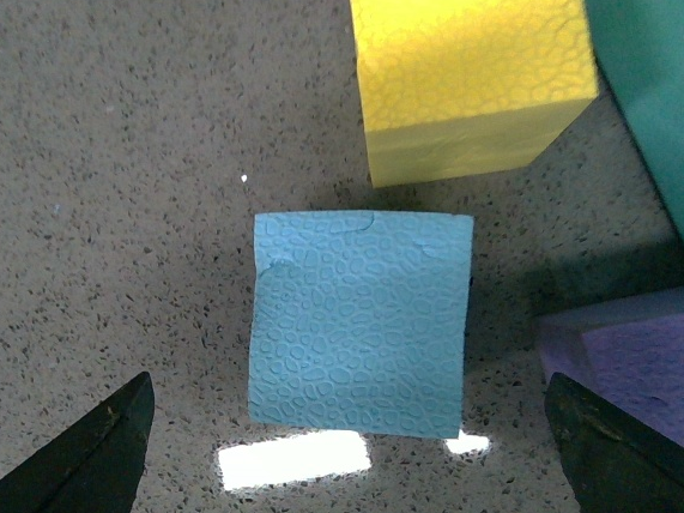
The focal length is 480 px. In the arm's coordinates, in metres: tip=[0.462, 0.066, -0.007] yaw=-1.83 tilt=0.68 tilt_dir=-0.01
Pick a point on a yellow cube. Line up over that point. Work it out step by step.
Yellow cube: pixel (474, 73)
Going straight down, the gripper lands at: (348, 377)
Offset right in the image ≈ 0.032 m
Offset up in the image ≈ 0.074 m
Image right, in the arm's axes = (cos(yaw), sin(yaw)) = (cos(-1.83), sin(-1.83)) = (-0.256, -0.967)
Image up, in the arm's axes = (-sin(yaw), cos(yaw)) = (0.967, -0.256)
Move = offset right · image right + offset up · image up = 0.032 · (-0.256, -0.967) + 0.074 · (0.967, -0.256) = (0.063, -0.050) m
Target = tip + move = (0.462, 0.066) + (0.063, -0.050) = (0.525, 0.016) m
Distance to move = √(0.063² + (-0.050)²) = 0.080 m
Lined up before the move (within 0.02 m)? 0.080 ≥ 0.02, so no
